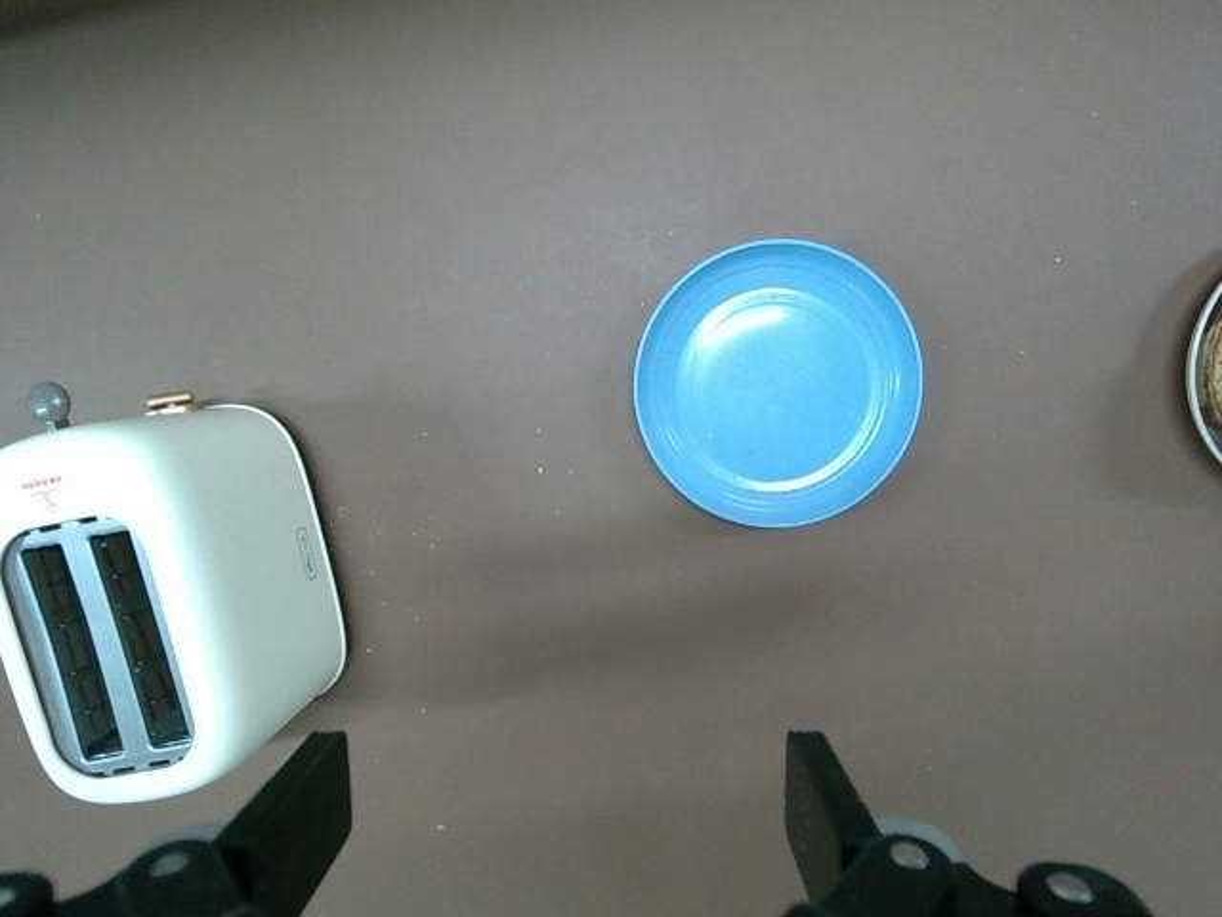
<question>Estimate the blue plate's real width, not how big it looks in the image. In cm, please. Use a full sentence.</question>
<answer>The span of the blue plate from edge to edge is 19.8 cm.</answer>
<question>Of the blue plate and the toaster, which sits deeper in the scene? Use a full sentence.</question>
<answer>Ranking the blue plate and the toaster by depth, the farther comes out as the blue plate.</answer>
